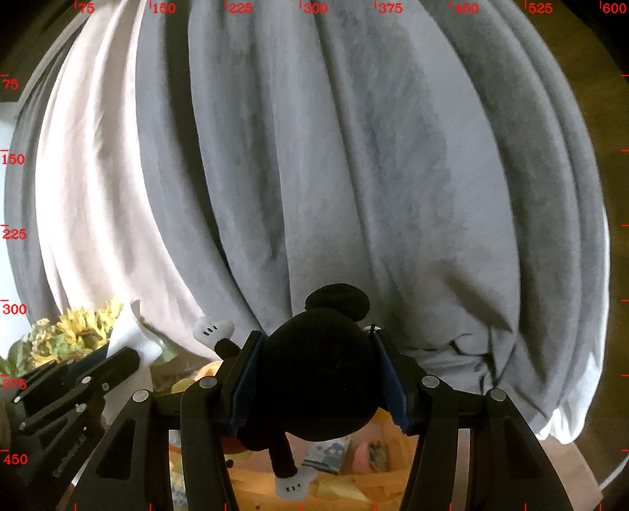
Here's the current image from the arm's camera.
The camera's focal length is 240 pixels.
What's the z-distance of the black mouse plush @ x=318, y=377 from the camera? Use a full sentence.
From the viewpoint of this photo, the black mouse plush @ x=318, y=377 is 0.092 meters away.
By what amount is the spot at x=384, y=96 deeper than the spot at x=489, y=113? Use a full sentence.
The depth of the spot at x=384, y=96 exceeds that of the spot at x=489, y=113 by 0.057 meters.
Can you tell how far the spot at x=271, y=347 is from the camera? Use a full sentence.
From the lens, the spot at x=271, y=347 is about 0.102 meters away.
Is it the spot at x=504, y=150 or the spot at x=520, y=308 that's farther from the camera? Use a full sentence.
Out of the spot at x=504, y=150 and the spot at x=520, y=308, the one further from the camera is the spot at x=520, y=308.
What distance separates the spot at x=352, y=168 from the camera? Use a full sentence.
The spot at x=352, y=168 appears at a camera distance of 0.312 meters.
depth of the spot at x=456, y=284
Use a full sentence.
The depth of the spot at x=456, y=284 is 0.265 meters.
